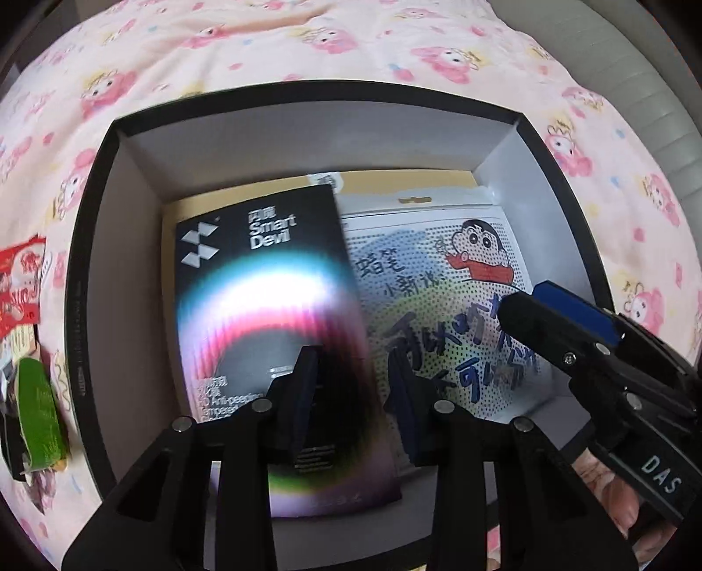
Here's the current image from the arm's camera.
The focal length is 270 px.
nearest pick (the spot at column 213, row 387, the spot at column 340, row 151) ... spot at column 213, row 387
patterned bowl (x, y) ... no patterned bowl visible
depth to the black Smart Devil screen-protector box (cm) ... 13.8
range the cartoon-printed packet at column 439, row 299 to the spot at column 216, row 93 (cm) ... 18.1
